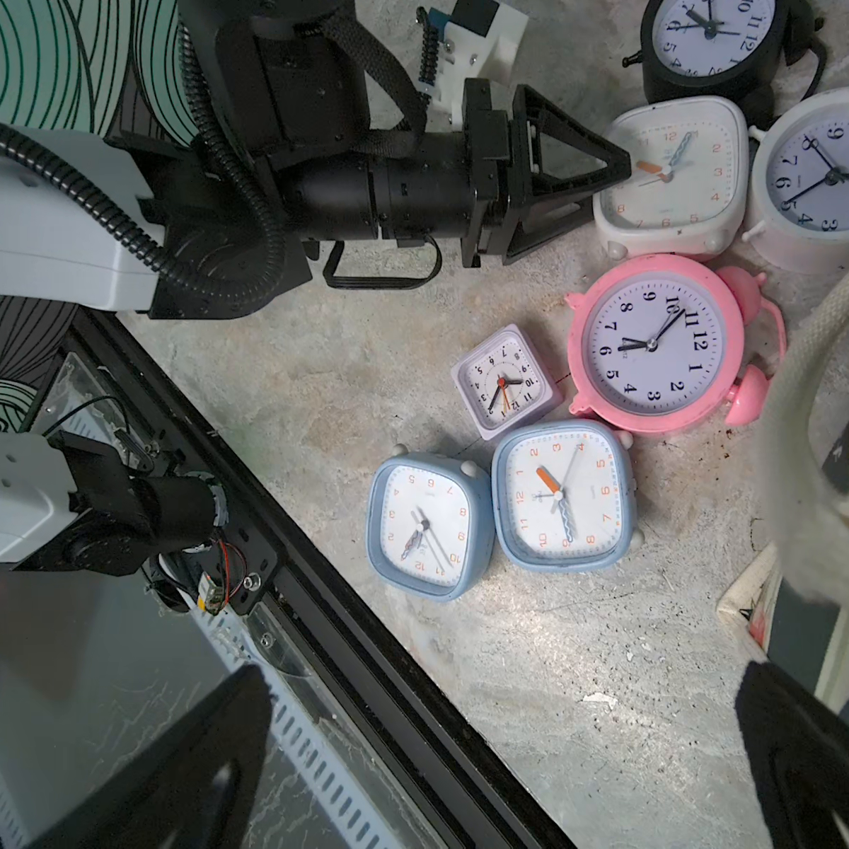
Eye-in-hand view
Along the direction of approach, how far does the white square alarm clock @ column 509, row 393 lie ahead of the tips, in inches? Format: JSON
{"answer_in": 10.3}

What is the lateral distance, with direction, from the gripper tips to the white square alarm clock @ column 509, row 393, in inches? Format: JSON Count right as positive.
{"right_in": 0.3}

